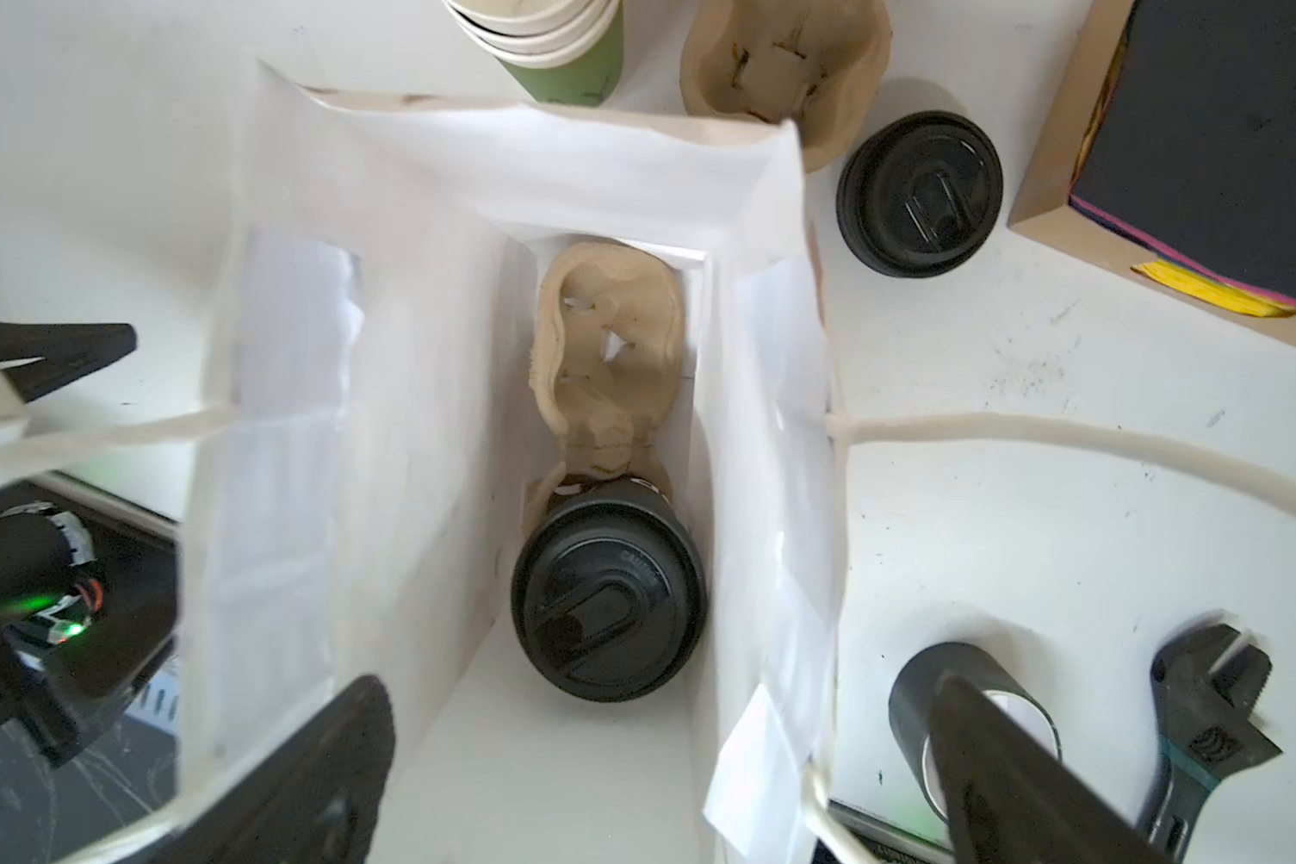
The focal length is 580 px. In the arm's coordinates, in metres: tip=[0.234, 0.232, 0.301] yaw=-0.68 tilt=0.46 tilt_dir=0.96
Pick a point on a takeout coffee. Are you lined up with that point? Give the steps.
Takeout coffee: at (609, 600)
Going straight down, the gripper lands at: (667, 454)
Error right in the picture ≈ -0.024 m
Error up in the picture ≈ -0.042 m
Picture right, in the arm's axes = (cos(yaw), sin(yaw)) = (cos(-0.68), sin(-0.68)) = (0.778, -0.629)
Picture up, in the arm's axes = (-sin(yaw), cos(yaw)) = (0.629, 0.778)
Move = error right × picture right + error up × picture up = -0.024 × (0.778, -0.629) + (-0.042) × (0.629, 0.778) = (-0.045, -0.018) m
Goal = tip + move = (0.234, 0.232) + (-0.045, -0.018) = (0.189, 0.214) m
Distance to move = √((-0.045)² + (-0.018)²) = 0.048 m
Lined up (within 0.02 m)? 0.048 ≥ 0.02, so no
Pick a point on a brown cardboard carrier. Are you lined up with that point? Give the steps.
Brown cardboard carrier: at (611, 342)
Going straight down, the gripper lands at: (667, 454)
Error right in the picture ≈ -0.031 m
Error up in the picture ≈ 0.067 m
Picture right, in the arm's axes = (cos(yaw), sin(yaw)) = (cos(-0.68), sin(-0.68)) = (0.778, -0.629)
Picture up, in the arm's axes = (-sin(yaw), cos(yaw)) = (0.629, 0.778)
Move = error right × picture right + error up × picture up = -0.031 × (0.778, -0.629) + 0.067 × (0.629, 0.778) = (0.018, 0.072) m
Goal = tip + move = (0.234, 0.232) + (0.018, 0.072) = (0.252, 0.304) m
Distance to move = √(0.018² + 0.072²) = 0.074 m
Lined up (within 0.02 m)? 0.074 ≥ 0.02, so no
